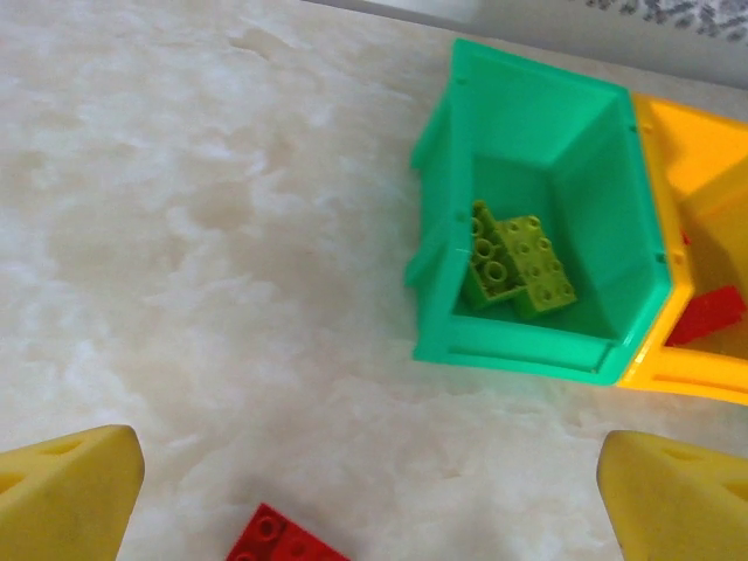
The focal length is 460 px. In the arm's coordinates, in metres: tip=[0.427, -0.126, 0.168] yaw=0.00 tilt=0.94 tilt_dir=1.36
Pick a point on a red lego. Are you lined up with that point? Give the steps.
Red lego: pixel (271, 538)
Spot straight below the gripper: (284, 484)
Offset right in the picture ≈ -0.006 m
Offset up in the picture ≈ -0.022 m
Picture right, in the arm's axes = (cos(yaw), sin(yaw)) = (cos(0.00), sin(0.00)) = (1.000, 0.000)
Picture up, in the arm's axes = (-sin(yaw), cos(yaw)) = (0.000, 1.000)
Move = offset right * picture right + offset up * picture up = -0.006 * (1.000, 0.000) + (-0.022) * (0.000, 1.000) = (-0.006, -0.022) m
New position = tip + move = (0.427, -0.126) + (-0.006, -0.022) = (0.421, -0.148) m
Distance to move = sqrt((-0.006)^2 + (-0.022)^2) = 0.023 m
Lined up (within 0.02 m)? 0.023 >= 0.02, so no
